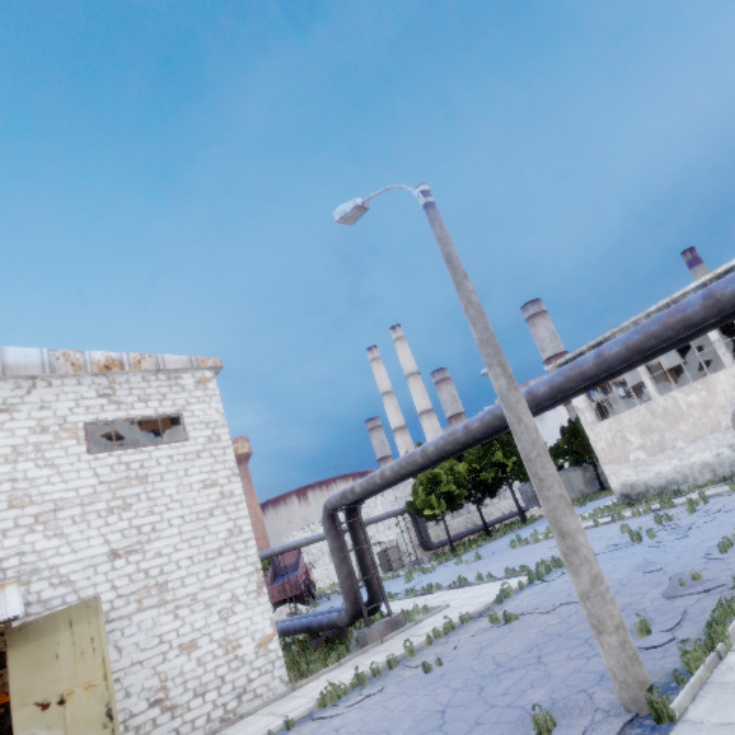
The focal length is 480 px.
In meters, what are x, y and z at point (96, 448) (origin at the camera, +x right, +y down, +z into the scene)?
(-12.08, 3.74, 22.85)

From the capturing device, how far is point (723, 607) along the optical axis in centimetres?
785

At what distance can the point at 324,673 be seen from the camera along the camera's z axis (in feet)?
49.6

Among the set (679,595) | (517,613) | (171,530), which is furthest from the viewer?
(171,530)

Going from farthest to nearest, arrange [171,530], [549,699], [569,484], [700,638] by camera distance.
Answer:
1. [569,484]
2. [171,530]
3. [549,699]
4. [700,638]

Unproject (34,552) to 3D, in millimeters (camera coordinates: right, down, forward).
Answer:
(-8716, 4949, 13443)

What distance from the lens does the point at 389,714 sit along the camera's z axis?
31.4ft

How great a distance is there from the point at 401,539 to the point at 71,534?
36842mm

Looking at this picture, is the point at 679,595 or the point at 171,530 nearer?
the point at 679,595

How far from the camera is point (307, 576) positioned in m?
49.1

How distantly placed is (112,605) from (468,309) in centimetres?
1276

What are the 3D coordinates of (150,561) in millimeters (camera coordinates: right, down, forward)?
(-6293, 5774, 14666)

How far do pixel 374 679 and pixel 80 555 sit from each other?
28.5ft

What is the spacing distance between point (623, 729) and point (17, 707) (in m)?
13.3

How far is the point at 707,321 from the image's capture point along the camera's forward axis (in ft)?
26.4

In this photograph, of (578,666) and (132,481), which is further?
(132,481)

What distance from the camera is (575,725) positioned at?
639cm

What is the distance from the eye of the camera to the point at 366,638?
16364mm

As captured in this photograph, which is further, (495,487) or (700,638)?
(495,487)

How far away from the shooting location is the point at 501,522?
1990 inches

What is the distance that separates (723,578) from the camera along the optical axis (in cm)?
991

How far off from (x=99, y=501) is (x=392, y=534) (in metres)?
37.1

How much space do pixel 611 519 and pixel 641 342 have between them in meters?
19.7
